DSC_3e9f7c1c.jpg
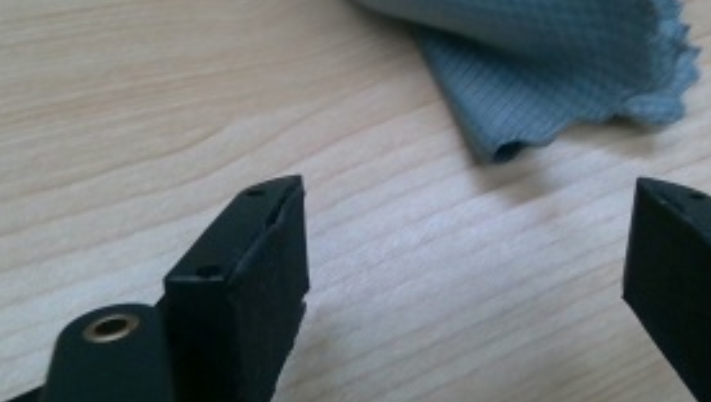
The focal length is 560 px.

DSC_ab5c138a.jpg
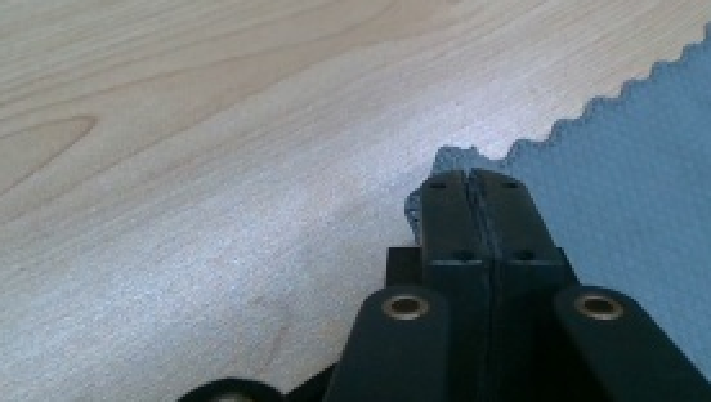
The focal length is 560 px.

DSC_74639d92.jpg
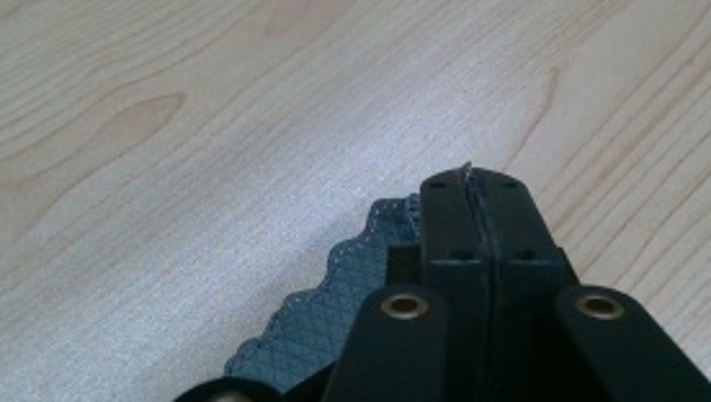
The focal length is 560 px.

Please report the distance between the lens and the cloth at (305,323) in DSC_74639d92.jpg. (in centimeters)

10.1 centimetres

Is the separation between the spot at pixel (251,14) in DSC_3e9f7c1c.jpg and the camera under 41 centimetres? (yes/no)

Yes

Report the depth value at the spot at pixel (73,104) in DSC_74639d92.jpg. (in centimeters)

14.6 centimetres

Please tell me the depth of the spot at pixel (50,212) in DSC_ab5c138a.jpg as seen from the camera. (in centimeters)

13.0 centimetres

